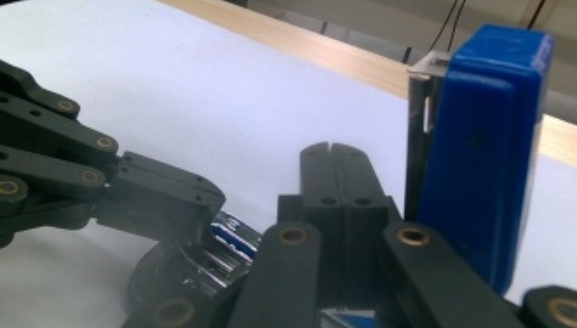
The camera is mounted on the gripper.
**Question:** camera to the spot at <565, 4> longer than camera to the spot at <555, 201>? Return JSON.
**Answer:** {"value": true}

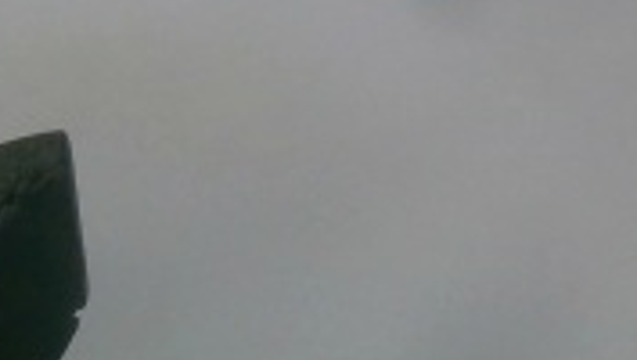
**Question:** camera to the spot at <574, 250> longer than camera to the spot at <588, 99>? Return JSON.
**Answer:** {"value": false}

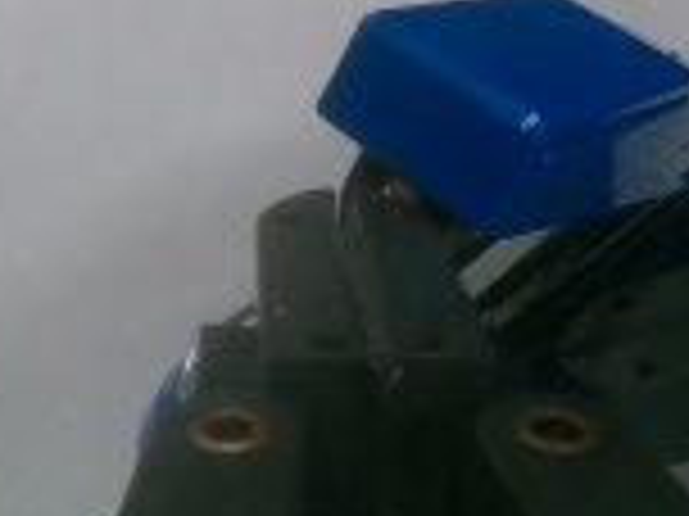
**Question:** camera to the spot at <24, 47> longer than camera to the spot at <614, 373>? Return JSON.
**Answer:** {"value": true}

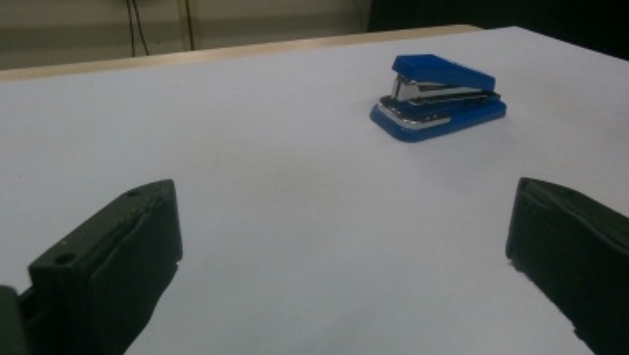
**Question:** camera to the spot at <384, 181> longer than camera to the spot at <259, 321>? Return JSON.
**Answer:** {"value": true}

